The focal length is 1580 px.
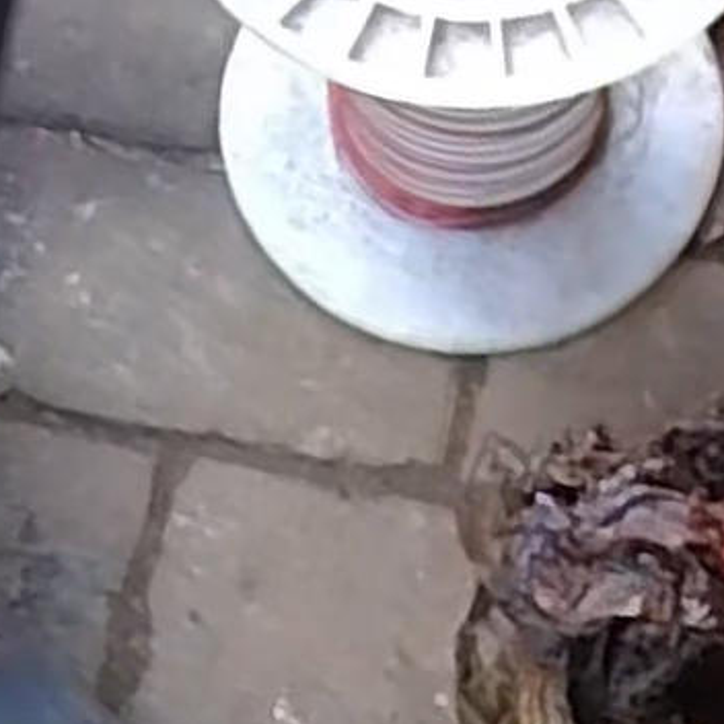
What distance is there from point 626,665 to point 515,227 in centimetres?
24.7

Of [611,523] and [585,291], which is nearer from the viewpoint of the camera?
[611,523]

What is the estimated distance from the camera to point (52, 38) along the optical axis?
731mm

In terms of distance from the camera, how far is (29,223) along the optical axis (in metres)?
0.701

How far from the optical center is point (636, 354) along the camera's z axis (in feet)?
2.191

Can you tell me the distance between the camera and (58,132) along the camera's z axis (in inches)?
28.14

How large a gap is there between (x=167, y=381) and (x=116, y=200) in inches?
3.48

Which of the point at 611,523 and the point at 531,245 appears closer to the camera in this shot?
the point at 611,523

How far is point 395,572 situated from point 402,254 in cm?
13.3

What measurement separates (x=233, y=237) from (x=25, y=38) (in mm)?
144

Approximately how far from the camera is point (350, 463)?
25.97 inches

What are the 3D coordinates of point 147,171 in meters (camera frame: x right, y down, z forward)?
(-0.096, -0.085, 0.706)

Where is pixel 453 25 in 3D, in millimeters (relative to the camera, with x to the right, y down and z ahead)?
(27, -101, 466)

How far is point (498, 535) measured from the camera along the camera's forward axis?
1.604 feet

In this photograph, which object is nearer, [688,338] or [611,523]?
[611,523]

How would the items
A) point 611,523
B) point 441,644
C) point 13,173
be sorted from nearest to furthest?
point 611,523 < point 441,644 < point 13,173

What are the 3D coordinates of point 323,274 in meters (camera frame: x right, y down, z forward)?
(-0.016, -0.037, 0.672)

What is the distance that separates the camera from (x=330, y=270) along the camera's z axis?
0.672m

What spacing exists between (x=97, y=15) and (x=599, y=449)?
37.2cm

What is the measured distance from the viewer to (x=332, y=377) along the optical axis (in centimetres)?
66.8

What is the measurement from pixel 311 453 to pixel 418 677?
0.101m

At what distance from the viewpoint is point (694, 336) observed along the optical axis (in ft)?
2.193

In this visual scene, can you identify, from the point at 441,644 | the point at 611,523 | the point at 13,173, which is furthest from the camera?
the point at 13,173
